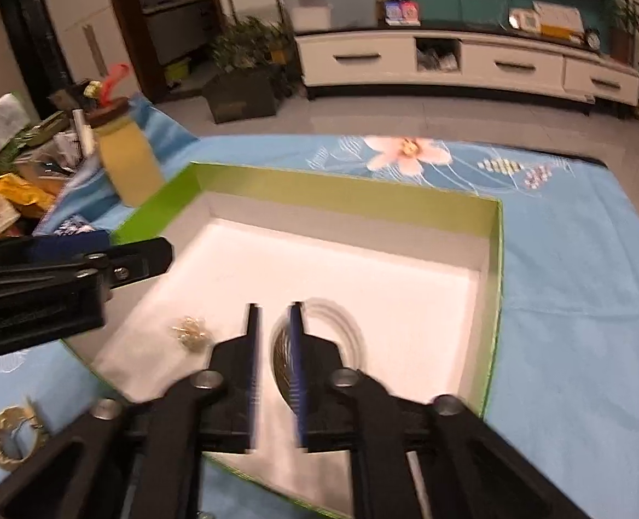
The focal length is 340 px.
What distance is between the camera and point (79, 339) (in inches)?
8.57

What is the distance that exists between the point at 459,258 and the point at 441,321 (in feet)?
0.18

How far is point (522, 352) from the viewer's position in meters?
0.20

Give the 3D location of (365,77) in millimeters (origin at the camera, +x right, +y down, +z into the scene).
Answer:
(261, -921, 1539)

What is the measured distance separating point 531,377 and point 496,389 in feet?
0.10

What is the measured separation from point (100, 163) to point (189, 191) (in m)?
0.19

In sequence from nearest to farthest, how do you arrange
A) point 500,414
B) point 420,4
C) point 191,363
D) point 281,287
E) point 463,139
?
point 500,414, point 191,363, point 281,287, point 463,139, point 420,4

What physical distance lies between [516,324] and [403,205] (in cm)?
12.6

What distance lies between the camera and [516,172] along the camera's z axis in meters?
0.34

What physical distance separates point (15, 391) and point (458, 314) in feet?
1.31

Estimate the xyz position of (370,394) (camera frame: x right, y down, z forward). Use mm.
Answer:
(13, 34, 79)

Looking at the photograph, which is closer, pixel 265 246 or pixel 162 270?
pixel 162 270

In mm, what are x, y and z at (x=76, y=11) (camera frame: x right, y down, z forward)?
(-1899, -1975, 1598)

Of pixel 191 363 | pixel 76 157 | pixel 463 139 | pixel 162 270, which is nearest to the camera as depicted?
pixel 162 270

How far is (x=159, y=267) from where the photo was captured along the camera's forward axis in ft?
0.49

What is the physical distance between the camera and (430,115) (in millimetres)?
1452

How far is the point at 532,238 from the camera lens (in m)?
0.27

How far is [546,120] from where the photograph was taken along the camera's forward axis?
4.384ft

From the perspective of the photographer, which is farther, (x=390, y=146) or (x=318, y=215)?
(x=390, y=146)

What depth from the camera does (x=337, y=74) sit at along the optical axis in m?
1.56

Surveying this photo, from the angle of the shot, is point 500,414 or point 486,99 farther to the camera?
point 486,99

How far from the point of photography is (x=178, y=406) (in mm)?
70

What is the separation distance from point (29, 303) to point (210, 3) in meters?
4.11
